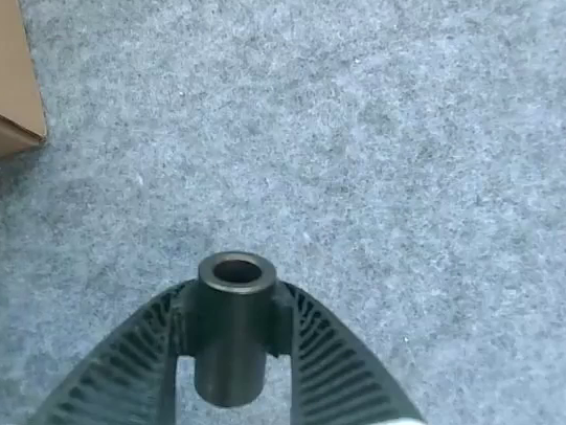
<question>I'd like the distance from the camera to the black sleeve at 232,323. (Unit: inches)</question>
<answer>around 4.3 in</answer>
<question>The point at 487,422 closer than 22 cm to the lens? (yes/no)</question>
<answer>yes</answer>
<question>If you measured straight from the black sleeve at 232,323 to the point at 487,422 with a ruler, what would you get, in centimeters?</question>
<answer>around 9.0 cm</answer>
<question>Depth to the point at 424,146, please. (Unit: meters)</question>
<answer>around 0.159 m</answer>
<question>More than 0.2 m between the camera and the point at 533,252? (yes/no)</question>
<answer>no</answer>
